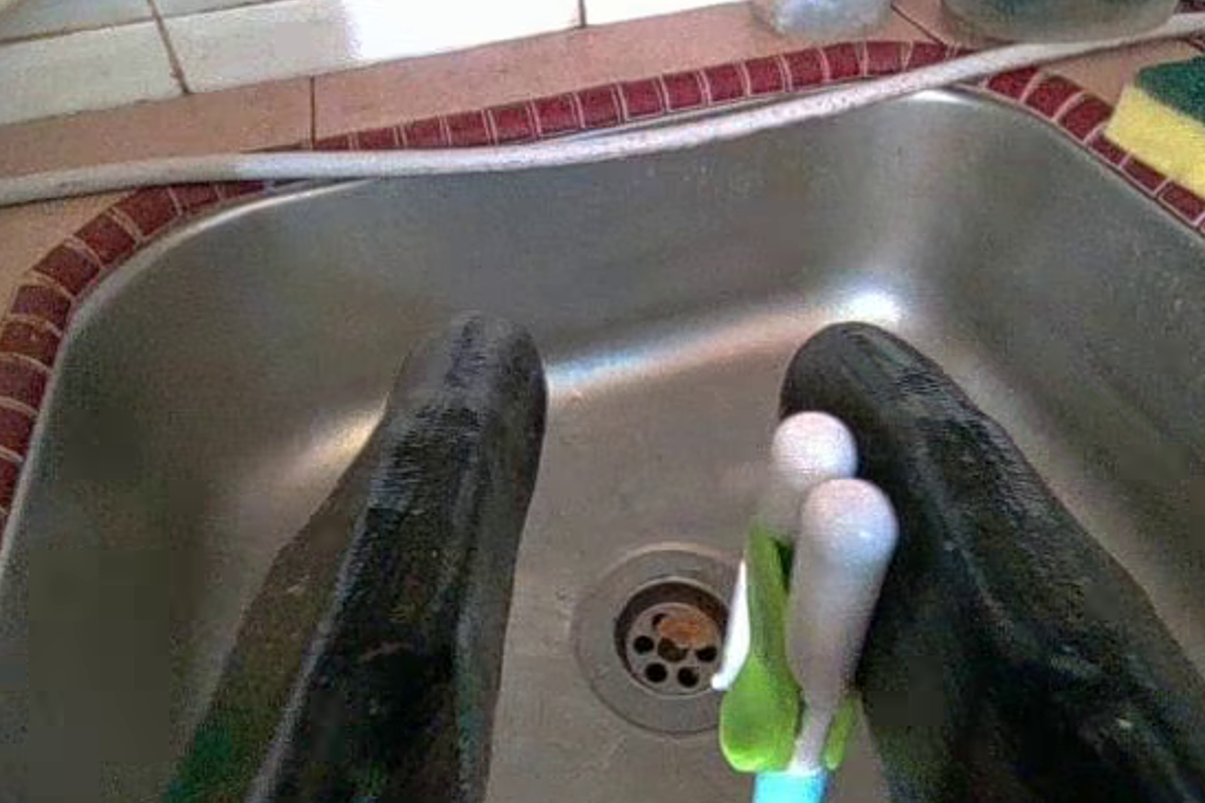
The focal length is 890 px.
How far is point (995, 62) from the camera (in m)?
0.369
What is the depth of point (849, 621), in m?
0.073
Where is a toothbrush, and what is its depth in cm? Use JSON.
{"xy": [847, 535], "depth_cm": 6.9}
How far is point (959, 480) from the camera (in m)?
0.069
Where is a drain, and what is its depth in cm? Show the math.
Pixel: (651, 623)
Opposite edges: (639, 724), (660, 545)
Size in the image = sqrt((660 - 639)^2 + (724 - 545)^2) = 180 px
True size ≈ 7.5 cm
Distance from the camera = focal length * true size / size in the image = 890 * 7.5 / 180 = 37.1 cm
